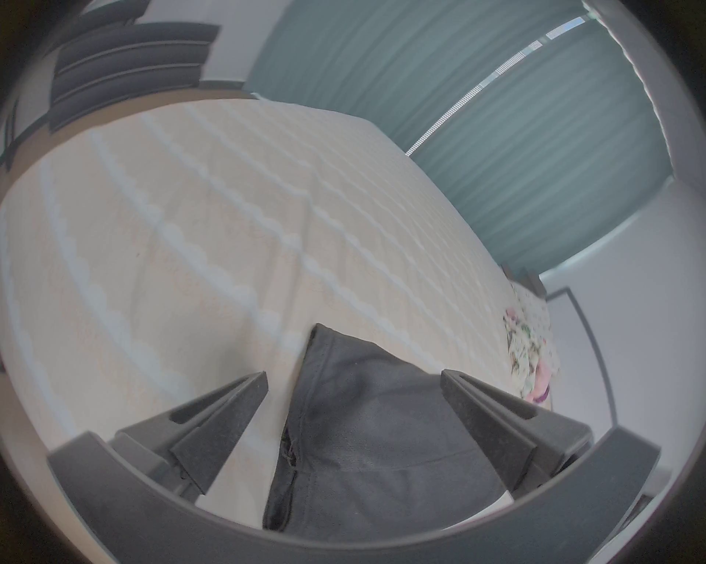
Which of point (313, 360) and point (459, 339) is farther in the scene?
point (459, 339)

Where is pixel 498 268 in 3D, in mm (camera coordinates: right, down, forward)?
(1005, -93, 1119)

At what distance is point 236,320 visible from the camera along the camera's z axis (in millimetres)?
126

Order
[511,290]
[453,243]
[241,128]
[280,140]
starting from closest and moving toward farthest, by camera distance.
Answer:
[241,128] → [280,140] → [453,243] → [511,290]

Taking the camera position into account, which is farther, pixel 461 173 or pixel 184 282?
pixel 461 173

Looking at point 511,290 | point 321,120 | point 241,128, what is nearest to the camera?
point 241,128

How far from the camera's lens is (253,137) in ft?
0.755

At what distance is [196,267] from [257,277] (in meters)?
0.050

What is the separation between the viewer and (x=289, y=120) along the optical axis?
325mm

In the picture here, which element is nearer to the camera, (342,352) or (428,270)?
(342,352)

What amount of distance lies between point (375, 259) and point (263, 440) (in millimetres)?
235

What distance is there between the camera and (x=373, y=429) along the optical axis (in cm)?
13.2

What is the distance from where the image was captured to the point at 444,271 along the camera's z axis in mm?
407

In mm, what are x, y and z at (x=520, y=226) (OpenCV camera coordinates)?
(1428, -477, 1255)

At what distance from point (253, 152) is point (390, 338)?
0.305m

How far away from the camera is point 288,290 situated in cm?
16.4

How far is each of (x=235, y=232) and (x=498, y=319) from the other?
2.475 feet

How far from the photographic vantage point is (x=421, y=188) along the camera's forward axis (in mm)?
701

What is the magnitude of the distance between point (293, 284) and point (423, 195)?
65.9cm

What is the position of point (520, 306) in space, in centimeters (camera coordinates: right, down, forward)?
(118.6, 16.7, 107.3)

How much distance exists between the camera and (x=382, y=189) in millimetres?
410

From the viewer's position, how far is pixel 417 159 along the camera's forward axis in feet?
4.083

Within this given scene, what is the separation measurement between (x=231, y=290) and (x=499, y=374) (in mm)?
567
